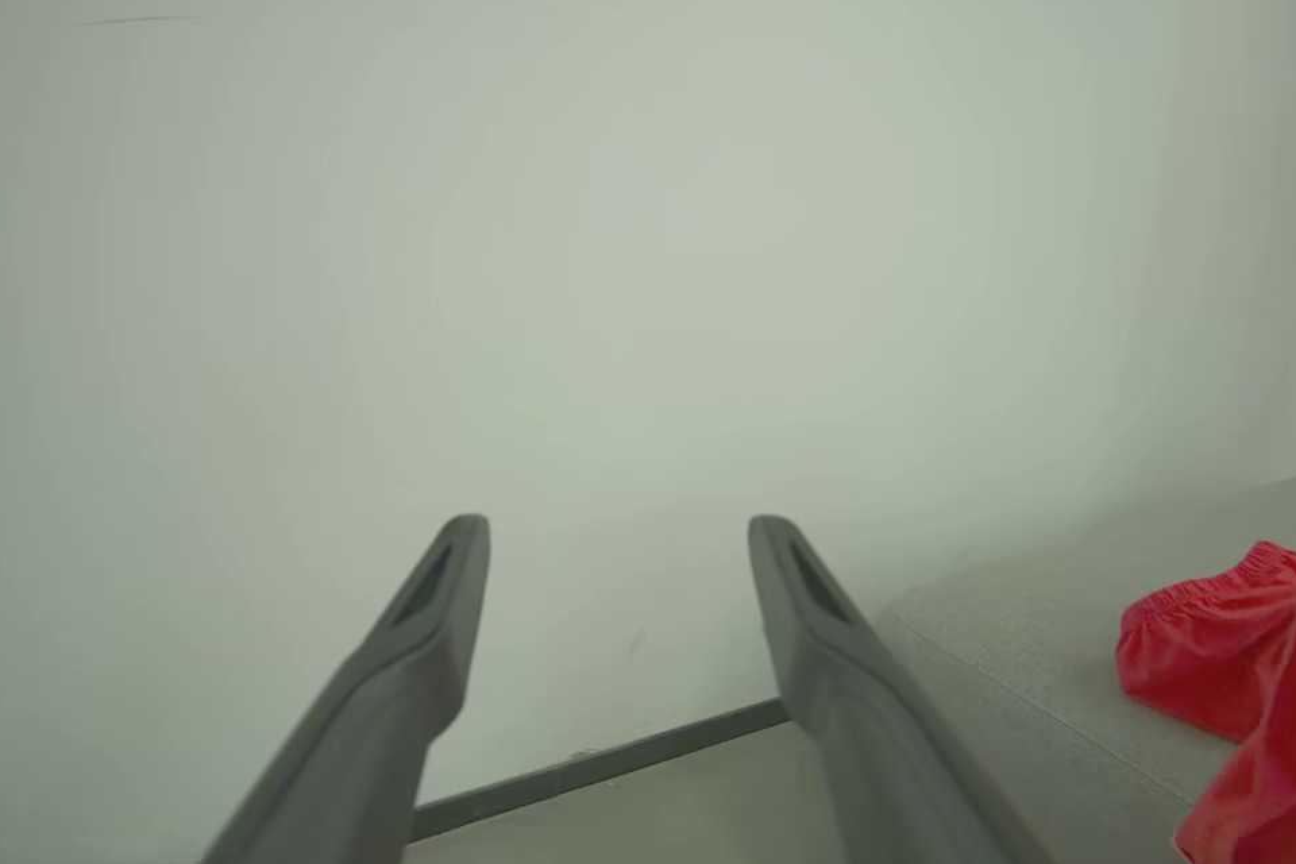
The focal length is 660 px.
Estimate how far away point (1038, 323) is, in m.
0.995
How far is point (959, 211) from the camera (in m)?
0.877
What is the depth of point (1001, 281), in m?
0.942
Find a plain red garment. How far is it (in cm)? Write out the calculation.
Pixel: (1206, 629)
Opposite edges: (1171, 715), (1231, 568)
Size in the image = √((1231 − 1171)² + (715 − 568)²) = 159 px
True size ≈ 11.6 cm
Distance = focal length × true size ÷ size in the image = 660 × 11.6 ÷ 159 = 48.2 cm
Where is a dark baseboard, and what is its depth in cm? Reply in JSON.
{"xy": [521, 791], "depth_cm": 88.5}
